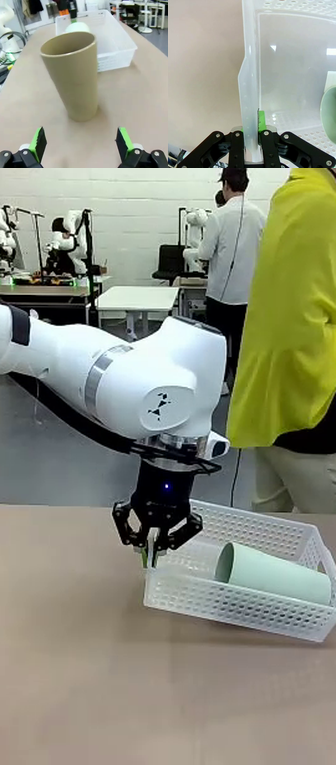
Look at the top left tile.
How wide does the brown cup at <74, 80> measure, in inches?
2.8 inches or so.
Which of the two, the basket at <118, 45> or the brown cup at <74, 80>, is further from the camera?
The basket, it's more distant.
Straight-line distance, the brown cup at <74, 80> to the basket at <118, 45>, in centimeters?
roughly 31.8 centimeters
